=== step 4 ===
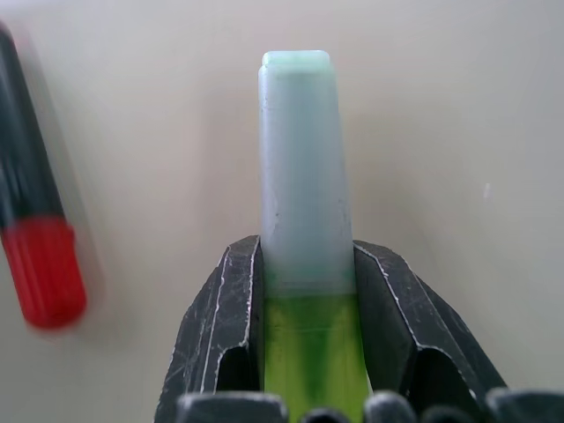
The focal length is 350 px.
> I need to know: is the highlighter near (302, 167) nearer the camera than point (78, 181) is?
yes
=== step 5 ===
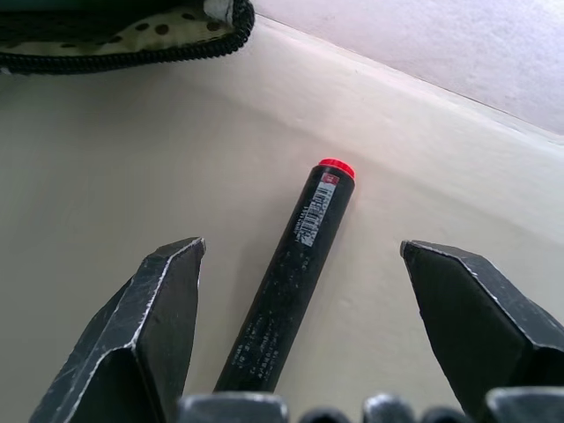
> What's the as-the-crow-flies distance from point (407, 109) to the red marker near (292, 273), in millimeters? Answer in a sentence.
Between point (407, 109) and the red marker near (292, 273), the distance is 110mm.
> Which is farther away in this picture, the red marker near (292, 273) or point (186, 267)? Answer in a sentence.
From the camera's viewpoint, the farther of the red marker near (292, 273) and point (186, 267) is the red marker near (292, 273).
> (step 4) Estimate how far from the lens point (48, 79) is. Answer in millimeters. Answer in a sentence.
The distance between the camera and point (48, 79) comes out to 135mm.
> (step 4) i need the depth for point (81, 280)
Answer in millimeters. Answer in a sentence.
The camera is separated from point (81, 280) by 114mm.
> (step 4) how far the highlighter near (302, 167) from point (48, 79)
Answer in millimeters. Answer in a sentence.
A straight line from the highlighter near (302, 167) to point (48, 79) would be 115mm long.
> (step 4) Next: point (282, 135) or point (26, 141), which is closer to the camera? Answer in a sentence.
Weighing point (282, 135) against point (26, 141) for camera distance, the nearer is point (282, 135).
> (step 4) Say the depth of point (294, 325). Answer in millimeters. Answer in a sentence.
Point (294, 325) sits 81mm from the camera.
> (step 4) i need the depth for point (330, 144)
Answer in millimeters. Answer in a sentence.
Point (330, 144) has a depth from the camera of 89mm.
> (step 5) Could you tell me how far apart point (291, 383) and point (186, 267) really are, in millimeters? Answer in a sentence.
distance from point (291, 383) to point (186, 267) is roughly 71mm
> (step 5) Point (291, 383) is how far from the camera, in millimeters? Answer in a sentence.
From where the picture was taken, point (291, 383) is about 127mm away.
